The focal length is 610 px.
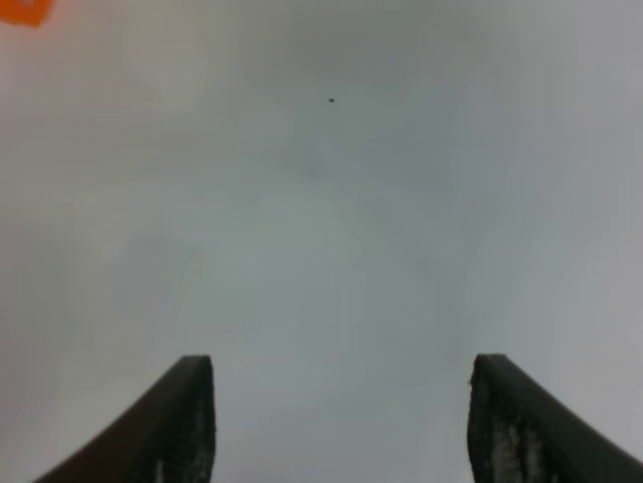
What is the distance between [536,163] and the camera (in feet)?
1.136

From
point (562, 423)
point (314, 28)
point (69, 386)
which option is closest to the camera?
point (562, 423)

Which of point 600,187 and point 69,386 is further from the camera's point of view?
point 600,187

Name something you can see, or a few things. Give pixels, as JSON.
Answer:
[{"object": "orange rack", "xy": [21, 11]}]

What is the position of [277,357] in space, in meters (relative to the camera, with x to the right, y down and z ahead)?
(-0.024, 0.059, 0.312)

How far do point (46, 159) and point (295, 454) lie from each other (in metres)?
0.196

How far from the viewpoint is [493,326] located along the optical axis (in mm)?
327

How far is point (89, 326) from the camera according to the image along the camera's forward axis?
305 mm

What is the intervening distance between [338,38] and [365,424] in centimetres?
21.0

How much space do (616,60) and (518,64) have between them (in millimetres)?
60

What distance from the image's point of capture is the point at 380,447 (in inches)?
12.21

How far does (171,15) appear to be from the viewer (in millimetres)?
338

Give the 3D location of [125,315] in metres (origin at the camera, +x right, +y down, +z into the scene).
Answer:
(-0.099, 0.036, 0.308)

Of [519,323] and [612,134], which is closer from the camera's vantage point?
[519,323]

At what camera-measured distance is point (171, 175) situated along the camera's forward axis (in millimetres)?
323

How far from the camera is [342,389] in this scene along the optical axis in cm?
31.3

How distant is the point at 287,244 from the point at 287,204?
0.84 inches

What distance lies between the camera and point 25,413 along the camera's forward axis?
0.295m
